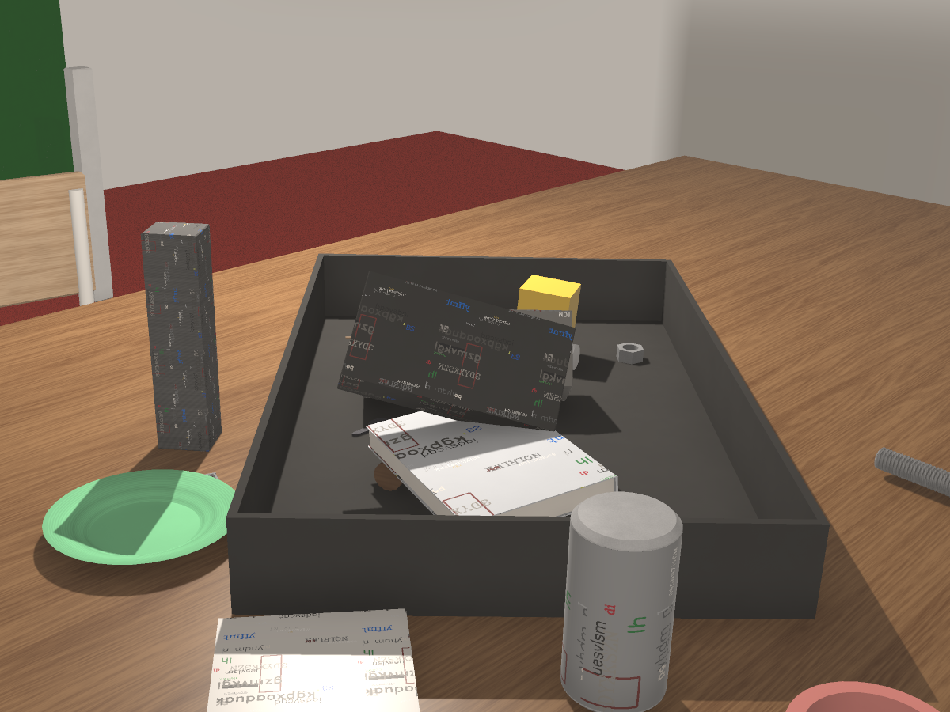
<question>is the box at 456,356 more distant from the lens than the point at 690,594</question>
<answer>yep</answer>
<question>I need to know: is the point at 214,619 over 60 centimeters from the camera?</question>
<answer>yep</answer>
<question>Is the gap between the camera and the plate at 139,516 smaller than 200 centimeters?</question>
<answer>yep</answer>
